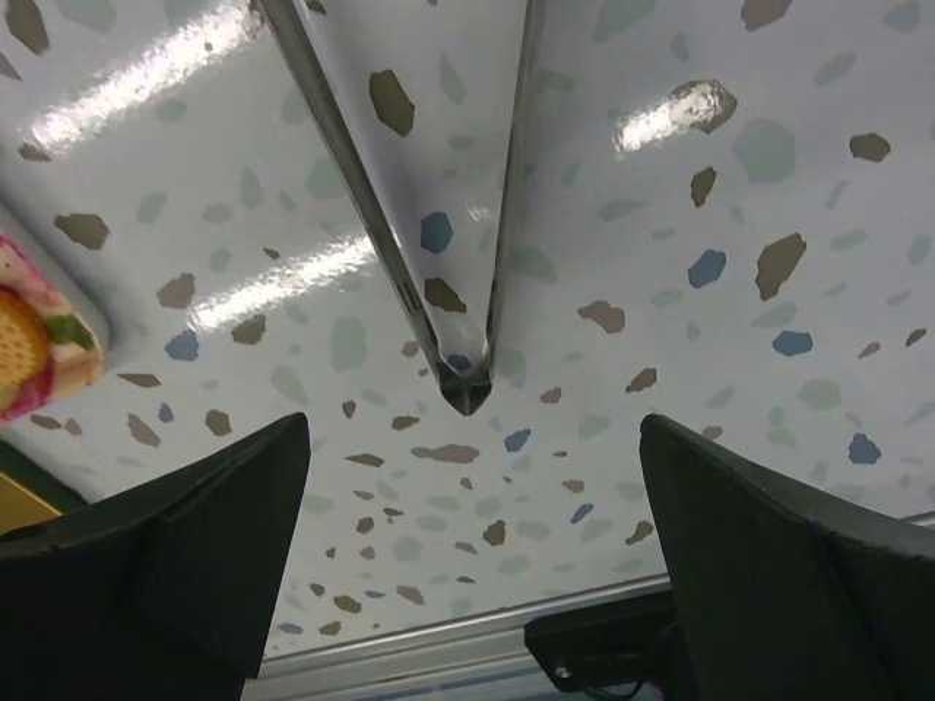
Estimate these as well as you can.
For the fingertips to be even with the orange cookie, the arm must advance three inches.
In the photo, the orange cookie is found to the left of the gripper.
